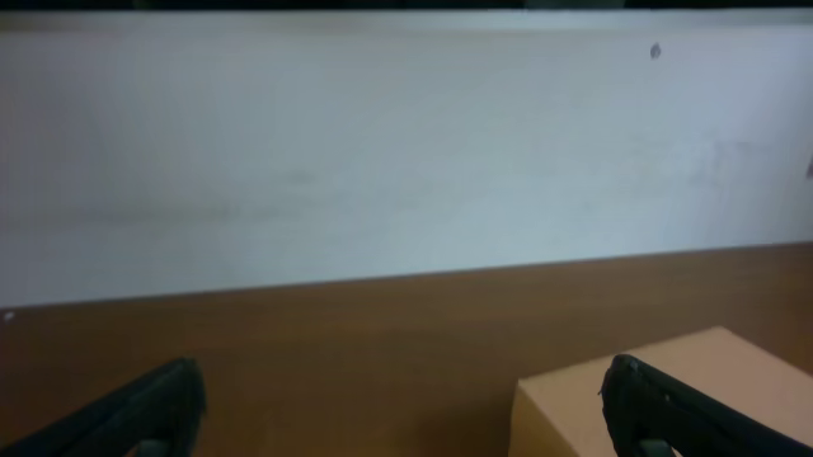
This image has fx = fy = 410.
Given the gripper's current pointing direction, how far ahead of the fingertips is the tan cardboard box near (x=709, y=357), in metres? Approximately 0.169 m.
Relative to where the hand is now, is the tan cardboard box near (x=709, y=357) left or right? Right.
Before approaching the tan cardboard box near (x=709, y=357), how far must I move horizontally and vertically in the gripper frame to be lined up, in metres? 0.232 m right and 0.154 m down.
